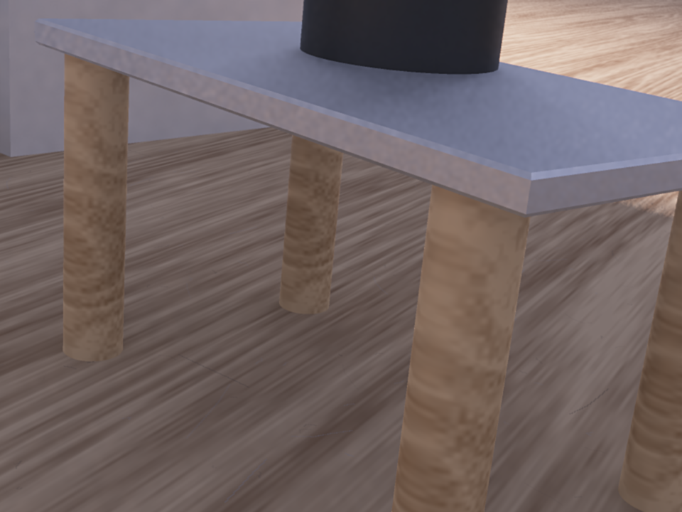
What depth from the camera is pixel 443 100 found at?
235 mm

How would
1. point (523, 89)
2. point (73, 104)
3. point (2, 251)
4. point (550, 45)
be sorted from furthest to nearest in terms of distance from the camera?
point (550, 45), point (2, 251), point (73, 104), point (523, 89)

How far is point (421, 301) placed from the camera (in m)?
0.199

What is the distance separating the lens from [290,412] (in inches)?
12.22

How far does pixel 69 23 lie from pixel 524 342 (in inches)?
7.79

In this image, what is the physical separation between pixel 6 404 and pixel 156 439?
0.159ft

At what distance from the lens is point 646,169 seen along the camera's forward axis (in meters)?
0.193

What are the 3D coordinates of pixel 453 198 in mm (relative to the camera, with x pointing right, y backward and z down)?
(21, -188, -11)

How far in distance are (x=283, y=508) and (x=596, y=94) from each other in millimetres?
136

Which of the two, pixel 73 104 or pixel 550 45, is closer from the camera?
pixel 73 104

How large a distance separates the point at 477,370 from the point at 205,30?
0.174 metres

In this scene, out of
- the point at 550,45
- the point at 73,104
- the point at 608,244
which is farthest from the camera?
the point at 550,45

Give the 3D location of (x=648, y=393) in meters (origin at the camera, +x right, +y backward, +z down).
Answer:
(0.082, -0.268, 0.037)

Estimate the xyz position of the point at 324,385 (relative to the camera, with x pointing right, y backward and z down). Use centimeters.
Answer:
(-0.5, -33.0, 4.2)

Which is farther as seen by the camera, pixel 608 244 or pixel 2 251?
pixel 608 244

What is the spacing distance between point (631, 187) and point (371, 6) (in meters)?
0.108

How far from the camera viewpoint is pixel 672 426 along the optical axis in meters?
0.265

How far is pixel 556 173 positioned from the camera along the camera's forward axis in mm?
176

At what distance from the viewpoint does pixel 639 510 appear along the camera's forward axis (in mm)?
275

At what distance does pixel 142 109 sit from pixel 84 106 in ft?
1.091

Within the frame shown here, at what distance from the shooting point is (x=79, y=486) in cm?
26.1

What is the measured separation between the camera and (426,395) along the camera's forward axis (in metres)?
0.201
